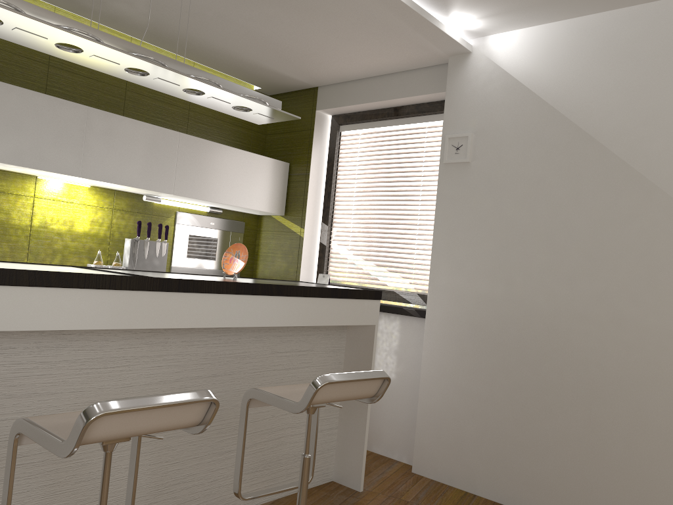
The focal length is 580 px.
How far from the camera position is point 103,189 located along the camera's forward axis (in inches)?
155

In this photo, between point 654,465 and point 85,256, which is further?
point 85,256

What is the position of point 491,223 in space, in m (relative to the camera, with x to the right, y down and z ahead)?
(0.92, -0.17, 3.48)

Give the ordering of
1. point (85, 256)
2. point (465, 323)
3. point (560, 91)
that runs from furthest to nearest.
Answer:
point (85, 256) > point (465, 323) > point (560, 91)

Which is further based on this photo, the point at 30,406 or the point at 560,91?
the point at 560,91

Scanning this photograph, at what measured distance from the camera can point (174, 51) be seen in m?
4.15

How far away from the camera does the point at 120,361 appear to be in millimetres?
2349

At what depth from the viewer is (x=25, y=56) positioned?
3.52 meters

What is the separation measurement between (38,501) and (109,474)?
27.6 inches

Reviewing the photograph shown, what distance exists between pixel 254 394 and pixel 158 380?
496 millimetres

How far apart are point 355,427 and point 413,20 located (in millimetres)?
2331

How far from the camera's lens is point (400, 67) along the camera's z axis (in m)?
4.04

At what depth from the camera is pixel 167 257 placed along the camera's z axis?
4.34 metres

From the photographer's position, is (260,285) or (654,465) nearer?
(260,285)

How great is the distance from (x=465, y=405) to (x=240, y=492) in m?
1.66

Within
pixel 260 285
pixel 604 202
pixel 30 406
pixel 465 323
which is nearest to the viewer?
pixel 30 406

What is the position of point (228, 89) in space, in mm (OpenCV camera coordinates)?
(-516, -780, 2783)

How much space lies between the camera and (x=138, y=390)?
7.92ft

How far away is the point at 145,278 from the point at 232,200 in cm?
223

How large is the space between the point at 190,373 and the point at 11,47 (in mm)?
2333

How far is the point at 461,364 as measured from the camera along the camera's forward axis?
3523 millimetres

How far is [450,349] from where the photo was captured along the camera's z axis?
358 centimetres

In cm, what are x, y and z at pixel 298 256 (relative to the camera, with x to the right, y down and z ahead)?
(-31, 3, 465)
